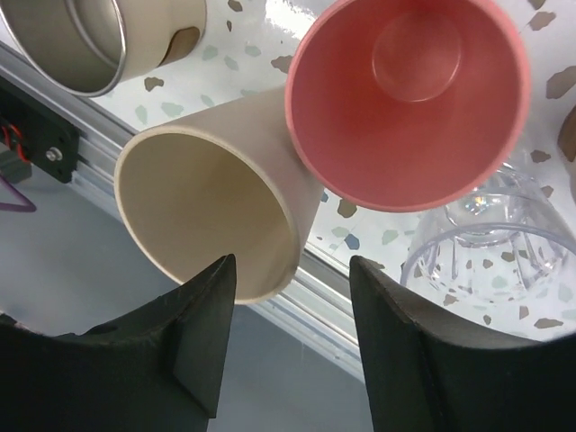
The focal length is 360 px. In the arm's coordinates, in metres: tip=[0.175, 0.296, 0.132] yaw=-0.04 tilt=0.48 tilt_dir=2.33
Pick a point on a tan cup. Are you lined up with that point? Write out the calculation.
Tan cup: at (88, 45)
Going straight down, the gripper lands at: (291, 264)
Error right in the image ≈ -0.156 m
Error up in the image ≈ 0.073 m
Image right, in the arm's axes = (cos(yaw), sin(yaw)) = (cos(-0.04), sin(-0.04)) = (0.999, -0.040)
Image up, in the arm's axes = (-sin(yaw), cos(yaw)) = (0.040, 0.999)
Move = error right × image right + error up × image up = -0.156 × (0.999, -0.040) + 0.073 × (0.040, 0.999) = (-0.153, 0.079) m
New position = tip + move = (0.175, 0.296) + (-0.153, 0.079) = (0.022, 0.375) m
Length of the move = √((-0.153)² + 0.079²) = 0.172 m
Lined up (within 0.02 m)? 0.172 ≥ 0.02, so no
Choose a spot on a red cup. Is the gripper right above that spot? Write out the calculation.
Red cup: at (409, 90)
Going straight down, the gripper lands at: (291, 264)
Error right in the image ≈ 0.029 m
Error up in the image ≈ 0.051 m
Image right, in the arm's axes = (cos(yaw), sin(yaw)) = (cos(-0.04), sin(-0.04)) = (0.999, -0.040)
Image up, in the arm's axes = (-sin(yaw), cos(yaw)) = (0.040, 0.999)
Move = error right × image right + error up × image up = 0.029 × (0.999, -0.040) + 0.051 × (0.040, 0.999) = (0.031, 0.050) m
New position = tip + move = (0.175, 0.296) + (0.031, 0.050) = (0.206, 0.346) m
Length of the move = √(0.031² + 0.050²) = 0.059 m
Lined up (within 0.02 m)? 0.059 ≥ 0.02, so no
